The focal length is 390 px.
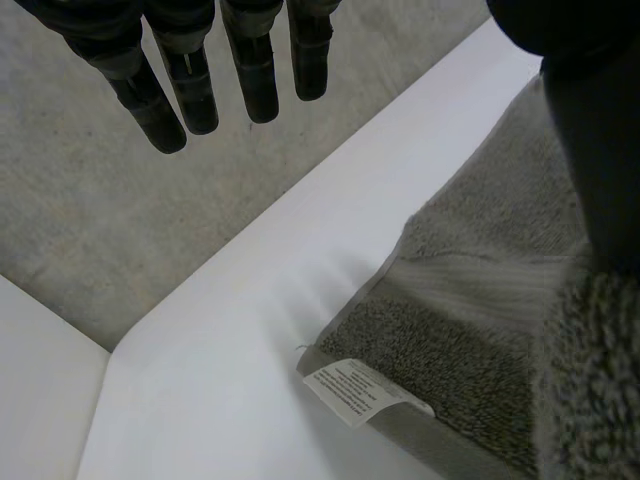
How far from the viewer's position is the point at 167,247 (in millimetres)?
549

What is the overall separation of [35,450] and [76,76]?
399mm

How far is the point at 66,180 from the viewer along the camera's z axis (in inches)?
19.11

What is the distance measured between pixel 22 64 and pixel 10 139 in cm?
8.6

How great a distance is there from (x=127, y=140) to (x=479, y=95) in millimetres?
425

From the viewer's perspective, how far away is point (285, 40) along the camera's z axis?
523 millimetres

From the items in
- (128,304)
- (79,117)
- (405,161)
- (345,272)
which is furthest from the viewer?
(128,304)

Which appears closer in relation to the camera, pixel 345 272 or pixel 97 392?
pixel 345 272

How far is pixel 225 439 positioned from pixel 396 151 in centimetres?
33.6

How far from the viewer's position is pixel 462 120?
0.406m

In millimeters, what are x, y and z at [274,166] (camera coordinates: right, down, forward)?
(-67, -111, 567)

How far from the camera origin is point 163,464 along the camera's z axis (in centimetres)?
28.7

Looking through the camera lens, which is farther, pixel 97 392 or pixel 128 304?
pixel 128 304

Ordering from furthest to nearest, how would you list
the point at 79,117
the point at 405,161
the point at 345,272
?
the point at 79,117, the point at 405,161, the point at 345,272

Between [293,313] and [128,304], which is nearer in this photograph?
[293,313]

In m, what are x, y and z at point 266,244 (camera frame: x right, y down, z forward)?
(-0.067, 0.001, 0.481)

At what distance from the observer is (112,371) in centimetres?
48.5

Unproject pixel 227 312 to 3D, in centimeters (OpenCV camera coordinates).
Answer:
(-9.7, 7.2, 40.8)

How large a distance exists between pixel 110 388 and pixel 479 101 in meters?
0.524

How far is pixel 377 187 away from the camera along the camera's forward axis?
41.1 centimetres

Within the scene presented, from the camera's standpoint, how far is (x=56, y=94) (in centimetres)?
45.7

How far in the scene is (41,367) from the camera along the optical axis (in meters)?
0.421

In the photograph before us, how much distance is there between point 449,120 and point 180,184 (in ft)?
1.151
